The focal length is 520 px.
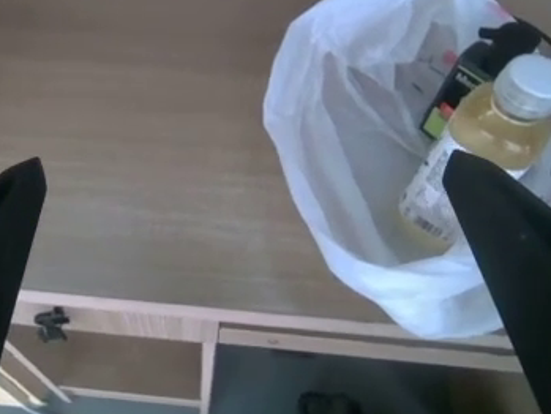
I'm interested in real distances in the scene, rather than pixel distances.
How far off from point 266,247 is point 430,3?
283 millimetres

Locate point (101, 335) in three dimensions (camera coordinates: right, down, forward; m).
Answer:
(-0.329, 0.244, 0.964)

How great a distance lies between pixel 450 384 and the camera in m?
1.13

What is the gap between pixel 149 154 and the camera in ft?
1.61

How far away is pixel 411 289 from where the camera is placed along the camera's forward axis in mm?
384

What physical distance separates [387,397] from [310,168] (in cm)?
79.6

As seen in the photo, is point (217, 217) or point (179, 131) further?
point (179, 131)

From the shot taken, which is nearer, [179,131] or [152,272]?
[152,272]

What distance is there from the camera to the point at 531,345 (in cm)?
10.7

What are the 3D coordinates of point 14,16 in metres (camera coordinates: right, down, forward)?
(-0.299, -0.219, 0.563)

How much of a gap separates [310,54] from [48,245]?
0.30 m

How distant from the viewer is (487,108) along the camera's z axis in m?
0.37

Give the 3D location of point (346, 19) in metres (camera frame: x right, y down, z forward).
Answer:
(0.065, -0.178, 0.515)

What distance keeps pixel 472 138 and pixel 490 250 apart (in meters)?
0.28

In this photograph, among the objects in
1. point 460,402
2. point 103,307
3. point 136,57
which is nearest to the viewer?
point 103,307

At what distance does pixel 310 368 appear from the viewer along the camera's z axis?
1.12 meters

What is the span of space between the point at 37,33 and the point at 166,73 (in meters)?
0.16

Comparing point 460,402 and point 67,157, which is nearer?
point 67,157

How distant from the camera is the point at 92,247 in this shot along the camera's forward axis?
1.408 feet

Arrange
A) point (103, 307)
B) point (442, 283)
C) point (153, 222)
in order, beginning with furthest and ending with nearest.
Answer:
point (153, 222), point (103, 307), point (442, 283)

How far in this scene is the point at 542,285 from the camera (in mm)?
103

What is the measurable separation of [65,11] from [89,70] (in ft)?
0.34

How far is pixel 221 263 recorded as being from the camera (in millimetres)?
441
